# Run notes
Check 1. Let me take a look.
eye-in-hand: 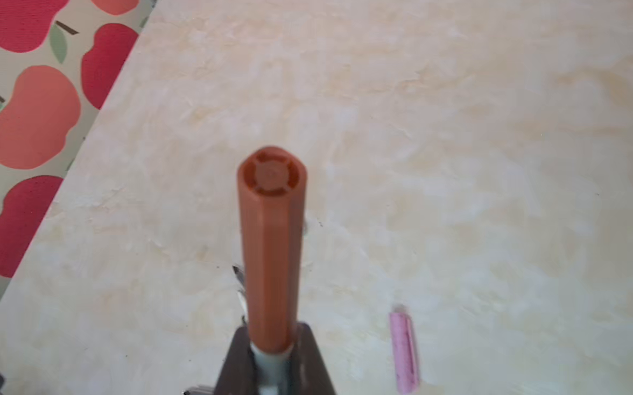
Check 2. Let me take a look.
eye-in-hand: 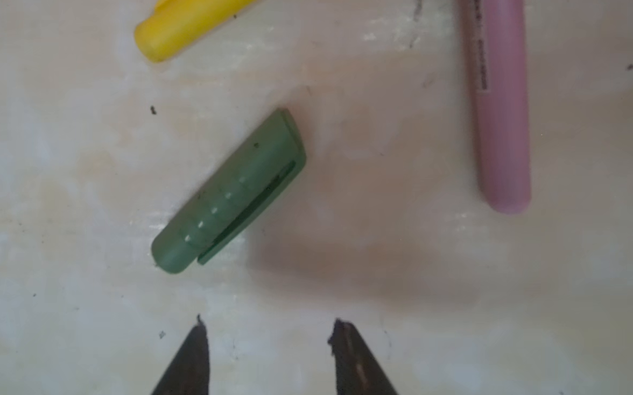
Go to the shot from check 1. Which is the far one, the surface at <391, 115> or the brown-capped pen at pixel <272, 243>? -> The surface at <391, 115>.
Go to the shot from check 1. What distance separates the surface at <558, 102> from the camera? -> Approx. 14.3 inches.
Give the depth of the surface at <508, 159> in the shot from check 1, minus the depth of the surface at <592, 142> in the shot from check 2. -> 10.4 inches.
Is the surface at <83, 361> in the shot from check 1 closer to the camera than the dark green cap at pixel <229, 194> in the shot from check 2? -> No.
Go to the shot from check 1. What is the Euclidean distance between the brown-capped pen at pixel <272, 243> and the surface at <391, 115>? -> Approx. 15.0 inches.
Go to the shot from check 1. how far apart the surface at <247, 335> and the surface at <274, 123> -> Approx. 16.2 inches.
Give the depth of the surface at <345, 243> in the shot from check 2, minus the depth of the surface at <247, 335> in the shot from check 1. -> 1.1 inches.
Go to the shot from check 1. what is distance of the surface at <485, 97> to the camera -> Approx. 15.3 inches.
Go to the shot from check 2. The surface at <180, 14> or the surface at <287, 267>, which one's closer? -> The surface at <180, 14>.
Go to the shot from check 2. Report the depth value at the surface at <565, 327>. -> Approx. 4.8 inches.
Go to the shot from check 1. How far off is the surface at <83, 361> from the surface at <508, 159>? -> Approx. 21.7 inches.
